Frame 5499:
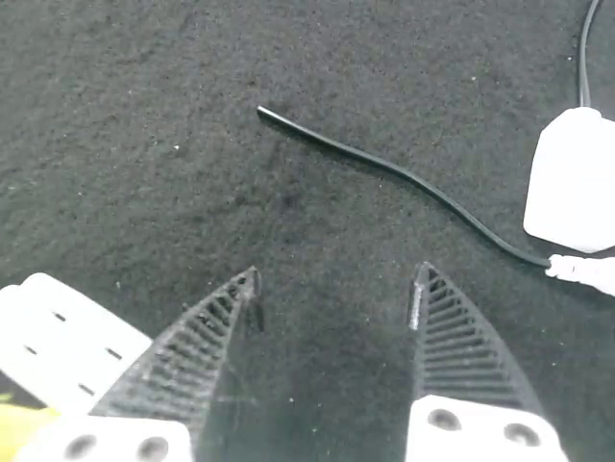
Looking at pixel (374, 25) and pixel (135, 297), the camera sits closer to pixel (135, 297).
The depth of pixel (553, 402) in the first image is 14.5 cm.
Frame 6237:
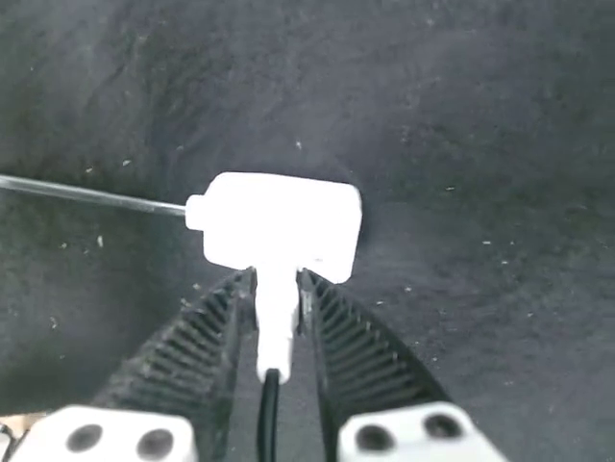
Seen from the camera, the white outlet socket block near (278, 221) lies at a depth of 13.6 cm.
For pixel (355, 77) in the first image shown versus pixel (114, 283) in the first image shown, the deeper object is pixel (355, 77) in the first image shown.
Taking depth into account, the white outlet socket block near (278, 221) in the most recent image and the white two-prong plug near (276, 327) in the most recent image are 3.4 cm apart.
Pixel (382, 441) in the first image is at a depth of 14.0 cm.
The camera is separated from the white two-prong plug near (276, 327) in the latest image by 11.9 cm.
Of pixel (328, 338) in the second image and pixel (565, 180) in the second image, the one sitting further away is pixel (565, 180) in the second image.
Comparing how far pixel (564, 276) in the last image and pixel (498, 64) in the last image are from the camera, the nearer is pixel (498, 64) in the last image.
